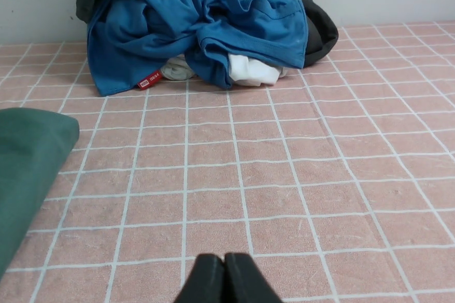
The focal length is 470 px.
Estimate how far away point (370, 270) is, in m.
0.33
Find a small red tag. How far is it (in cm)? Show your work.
Pixel: (150, 80)
Opposite edges: (139, 87), (161, 73)
Size in the image = √((161 − 139)² + (87 − 73)²) = 26 px
Real size ≈ 3.3 cm
Depth = focal length × real size ÷ size in the image = 470 × 3.3 ÷ 26 = 59.7 cm
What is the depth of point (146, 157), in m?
0.45
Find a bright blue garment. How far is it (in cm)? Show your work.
Pixel: (198, 23)
Opposite edges: (88, 37), (306, 24)
Size in the image = √((306 − 88)² + (37 − 24)²) = 218 px
Real size ≈ 26.7 cm
Depth = focal length × real size ÷ size in the image = 470 × 26.7 ÷ 218 = 57.6 cm
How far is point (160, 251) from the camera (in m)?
0.35
